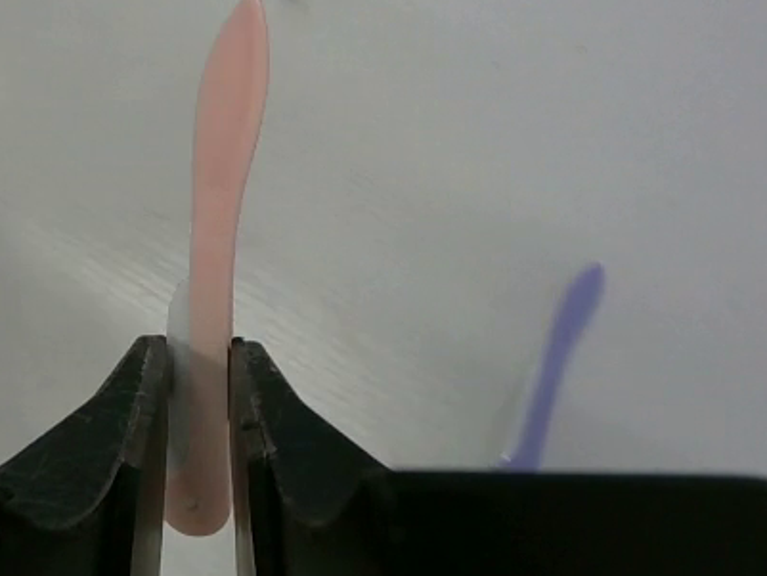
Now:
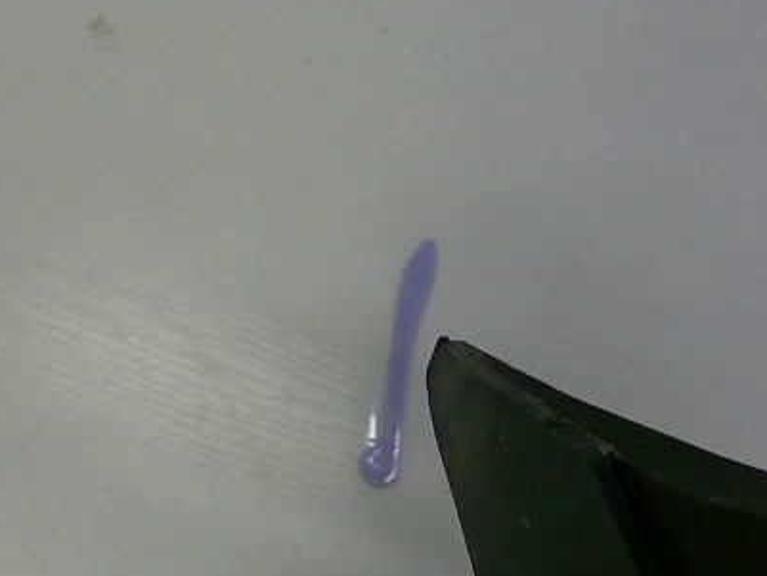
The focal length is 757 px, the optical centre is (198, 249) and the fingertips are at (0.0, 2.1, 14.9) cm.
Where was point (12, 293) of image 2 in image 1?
[167, 242]
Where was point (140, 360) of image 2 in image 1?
[288, 330]
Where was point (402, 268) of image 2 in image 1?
[566, 287]
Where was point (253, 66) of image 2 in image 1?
[444, 59]
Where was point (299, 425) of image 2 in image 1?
[436, 423]
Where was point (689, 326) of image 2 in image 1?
out of view
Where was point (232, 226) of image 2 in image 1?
[399, 217]
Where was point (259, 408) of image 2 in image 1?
[399, 399]
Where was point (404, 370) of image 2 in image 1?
[551, 391]
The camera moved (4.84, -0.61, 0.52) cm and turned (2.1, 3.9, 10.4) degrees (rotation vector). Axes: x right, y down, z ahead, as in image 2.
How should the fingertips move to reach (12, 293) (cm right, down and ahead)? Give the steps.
Same point in image 1: (167, 242)
Lens distortion: small
Corrected for the turn = (167, 242) rotated by (-2.1, -3.9, -10.4) degrees = (117, 280)
Disparity in x = 117 - 12 = 105 px
Pixels from centre = 117 - 198 = -81 px
Depth = (focal length · move right - pixels from centre · move ahead) / disparity = (757 · 4.84 - (-81) · 0.52) / 105 = (3663.88 - (-42.12)) / 105 = 3706 / 105 = 35.3 cm
Right of the camera = (x - centre x) · depth / focal length = (12 - 198) · 35.3 / 757 = -8.7 cm
Down from the camera = (y - centre y) · depth / focal length = (293 - 249) · 35.3 / 757 = 2.1 cm
Offset = (right, down, depth) - fingertips = (-8.7, 2.1, 35.3) - (0.0, 2.1, 14.9) = (-8.7, 0.0, 20.4) cm
Is that point where the fingertips would close? no
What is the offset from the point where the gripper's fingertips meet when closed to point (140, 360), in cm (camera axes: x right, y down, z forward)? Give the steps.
Same point in image 1: (288, 330)
Lens distortion: small
Corrected for the turn = (288, 330) rotated by (-2.1, -3.9, -10.4) degrees = (252, 345)
Disparity in x = 252 - 140 = 112 px
Pixels from centre = 252 - 198 = 54 px
Depth = (focal length · move right - pixels from centre · move ahead) / disparity = (757 · 4.84 - 54 · 0.52) / 112 = (3663.88 - 28.08) / 112 = 3635.8 / 112 = 32.5 cm
Right of the camera = (x - centre x) · depth / focal length = (140 - 198) · 32.5 / 757 = -2.5 cm
Down from the camera = (y - centre y) · depth / focal length = (360 - 249) · 32.5 / 757 = 4.8 cm
Offset = (right, down, depth) - fingertips = (-2.5, 4.8, 32.5) - (0.0, 2.1, 14.9) = (-2.5, 2.7, 17.6) cm
Is that point where the fingertips would close? no
